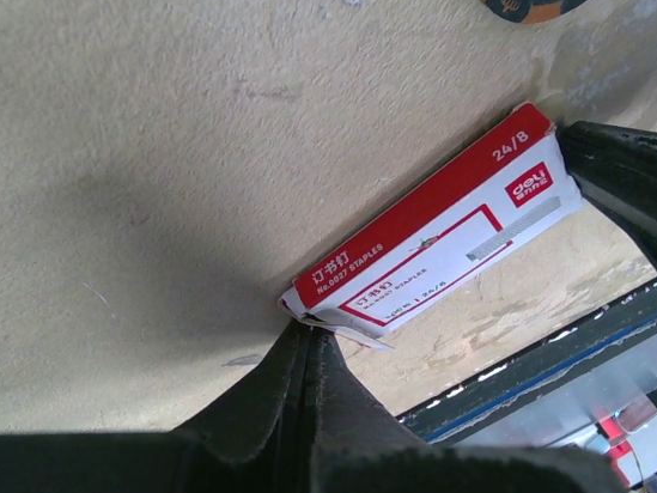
Q: Tell me how far into the scene point (178, 269) sits, measured from the camera. In cm, please. Answer in a sentence.
A: The distance from the camera to point (178, 269) is 10.8cm.
Q: Would you say point (96, 367) or point (101, 105) is farther from the camera? Answer in a sentence.
A: Of point (96, 367) and point (101, 105), the camera is farther from point (96, 367).
Q: How far into the scene is point (511, 135), counting from the camera, in cm? Answer in a sentence.
A: The camera sees point (511, 135) at a depth of 11.0cm.
Q: Could you figure out which of point (79, 479) and point (565, 44) is farther away? Answer in a sentence.
A: Of point (79, 479) and point (565, 44), the camera is farther from point (565, 44).
Q: Can you tell how far point (559, 401) is from the camera, in cm? Answer in a sentence.
A: Along the camera's viewing axis, point (559, 401) is 41.8cm out.
Q: what is distance between point (101, 105) and point (559, 401)
In cm, please. Answer in a sentence.
A: The estimated distance from point (559, 401) to point (101, 105) is 43.6cm.
Q: Give the 3D distance separating point (565, 44) and point (511, 135). In cm, please. Answer in a sentence.
A: distance from point (565, 44) to point (511, 135) is roughly 2.1cm
